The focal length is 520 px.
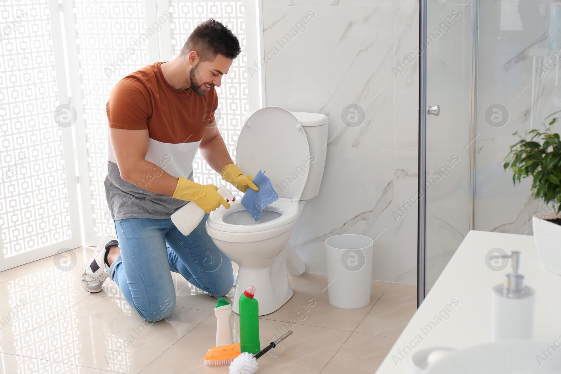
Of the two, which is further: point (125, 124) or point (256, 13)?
point (256, 13)

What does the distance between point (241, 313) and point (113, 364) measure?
1.59 ft

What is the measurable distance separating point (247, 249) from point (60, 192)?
140 centimetres

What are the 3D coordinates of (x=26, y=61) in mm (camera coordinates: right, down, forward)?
(-1289, -639, 2658)

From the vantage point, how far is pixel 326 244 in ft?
7.34

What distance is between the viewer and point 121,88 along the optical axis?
1.91m

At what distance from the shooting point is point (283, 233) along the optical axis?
2062mm

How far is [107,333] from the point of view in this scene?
204cm

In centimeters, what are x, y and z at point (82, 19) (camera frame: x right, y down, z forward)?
(-103, -87, 273)

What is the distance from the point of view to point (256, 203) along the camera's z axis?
2.13 meters

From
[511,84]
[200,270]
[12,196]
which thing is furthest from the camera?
[12,196]

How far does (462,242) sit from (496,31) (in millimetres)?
455

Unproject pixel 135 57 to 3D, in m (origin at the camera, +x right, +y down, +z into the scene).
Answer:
(-0.74, -0.66, 2.68)

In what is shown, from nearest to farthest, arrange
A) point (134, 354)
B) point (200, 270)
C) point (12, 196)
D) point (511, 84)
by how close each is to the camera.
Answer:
point (511, 84), point (134, 354), point (200, 270), point (12, 196)

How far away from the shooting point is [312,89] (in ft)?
7.76

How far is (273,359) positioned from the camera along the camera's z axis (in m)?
1.82

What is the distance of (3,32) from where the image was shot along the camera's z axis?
2569mm

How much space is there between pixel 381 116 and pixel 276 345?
105cm

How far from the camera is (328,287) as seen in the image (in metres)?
2.24

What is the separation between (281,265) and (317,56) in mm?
931

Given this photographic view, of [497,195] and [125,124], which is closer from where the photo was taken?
[497,195]

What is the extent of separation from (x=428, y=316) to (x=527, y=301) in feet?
0.46
